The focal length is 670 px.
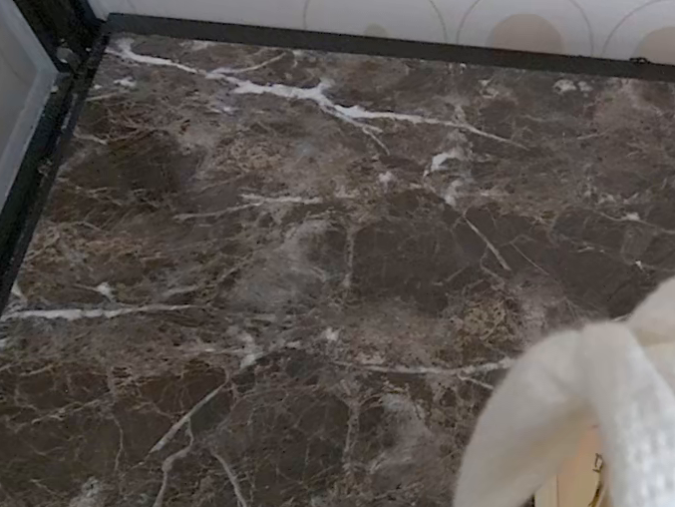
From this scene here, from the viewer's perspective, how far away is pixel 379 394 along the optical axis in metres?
0.364

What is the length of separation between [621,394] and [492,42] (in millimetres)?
468

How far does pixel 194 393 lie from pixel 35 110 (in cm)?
26.6

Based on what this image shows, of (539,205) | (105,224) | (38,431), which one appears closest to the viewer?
(38,431)

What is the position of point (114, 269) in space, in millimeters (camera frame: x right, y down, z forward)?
(-115, 10, 426)

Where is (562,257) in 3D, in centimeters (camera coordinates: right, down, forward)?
(13.6, 0.2, 38.8)

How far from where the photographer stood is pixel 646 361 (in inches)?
2.92

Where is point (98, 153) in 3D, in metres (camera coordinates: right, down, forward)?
(-0.134, -0.055, 0.469)

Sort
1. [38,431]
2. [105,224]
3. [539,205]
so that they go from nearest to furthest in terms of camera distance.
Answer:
[38,431]
[539,205]
[105,224]

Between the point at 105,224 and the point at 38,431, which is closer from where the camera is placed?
the point at 38,431

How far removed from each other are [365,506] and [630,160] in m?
0.264

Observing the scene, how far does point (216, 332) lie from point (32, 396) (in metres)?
0.089

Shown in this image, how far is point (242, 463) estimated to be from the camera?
358mm

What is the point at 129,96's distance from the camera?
1.607ft

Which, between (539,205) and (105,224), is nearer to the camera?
(539,205)

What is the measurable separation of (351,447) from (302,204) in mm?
146

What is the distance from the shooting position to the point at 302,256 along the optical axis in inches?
16.27

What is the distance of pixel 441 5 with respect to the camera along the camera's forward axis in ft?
1.609

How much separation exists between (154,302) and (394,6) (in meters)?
0.252

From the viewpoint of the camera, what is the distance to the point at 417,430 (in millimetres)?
351

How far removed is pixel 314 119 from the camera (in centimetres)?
46.3

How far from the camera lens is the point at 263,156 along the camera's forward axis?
0.453 meters
